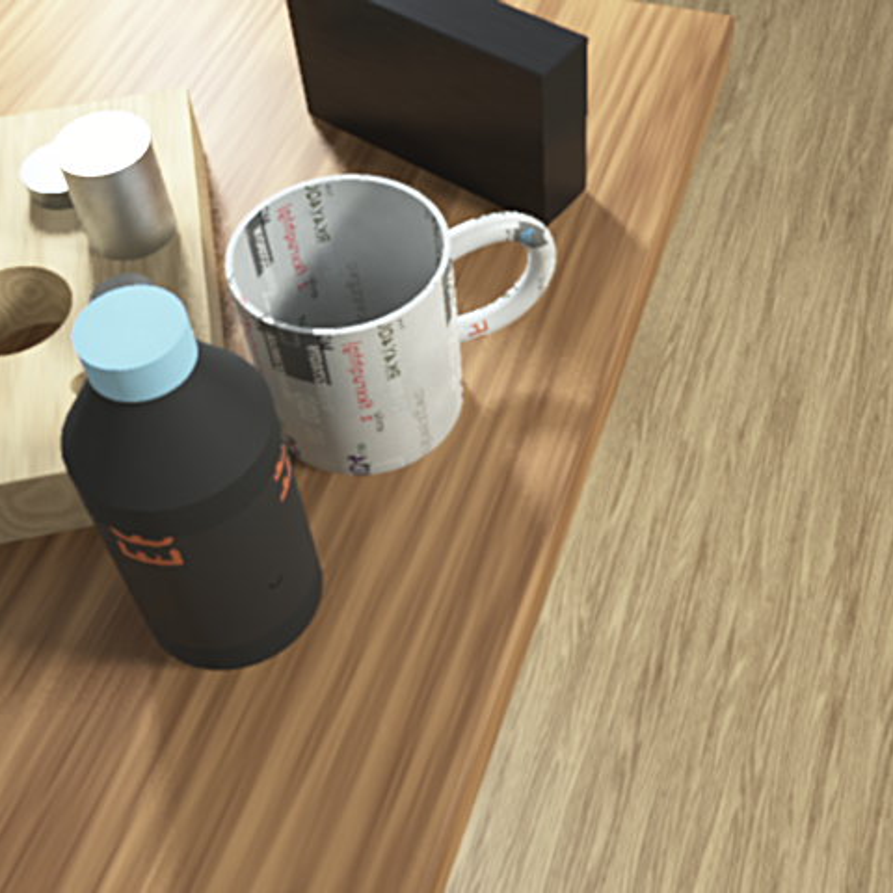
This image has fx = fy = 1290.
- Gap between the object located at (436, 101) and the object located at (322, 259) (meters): 0.054 metres
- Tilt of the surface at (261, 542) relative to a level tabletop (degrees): 90 deg
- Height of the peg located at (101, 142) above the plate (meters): 0.043 metres
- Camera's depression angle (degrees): 52 deg
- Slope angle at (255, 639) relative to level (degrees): 89 deg
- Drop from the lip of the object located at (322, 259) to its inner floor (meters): 0.071 metres
